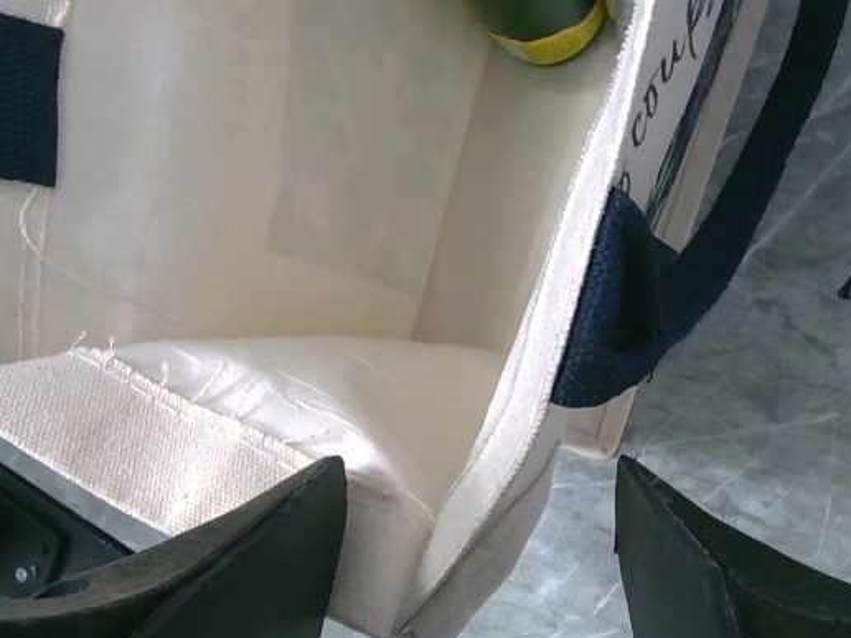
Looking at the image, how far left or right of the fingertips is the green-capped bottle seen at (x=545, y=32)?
2.5 cm to the right.
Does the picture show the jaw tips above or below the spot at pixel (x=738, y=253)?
Below.
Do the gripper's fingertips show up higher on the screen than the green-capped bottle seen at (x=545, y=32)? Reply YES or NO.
NO.
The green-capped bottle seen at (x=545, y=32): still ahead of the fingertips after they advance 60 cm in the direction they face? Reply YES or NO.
NO.
